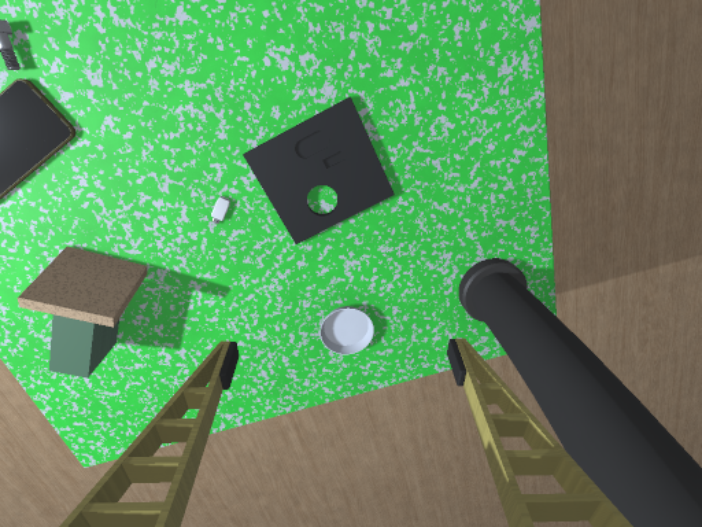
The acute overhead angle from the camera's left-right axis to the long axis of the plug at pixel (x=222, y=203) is 62 deg.
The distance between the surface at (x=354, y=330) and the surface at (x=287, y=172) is 9 inches.
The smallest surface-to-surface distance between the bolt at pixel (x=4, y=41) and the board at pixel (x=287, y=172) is 9 inches.
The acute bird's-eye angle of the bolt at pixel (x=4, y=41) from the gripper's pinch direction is 84 deg.
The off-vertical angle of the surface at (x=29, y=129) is 90 deg.
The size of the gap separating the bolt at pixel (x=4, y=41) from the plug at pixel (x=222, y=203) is 9 inches.
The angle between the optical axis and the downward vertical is 23 deg.
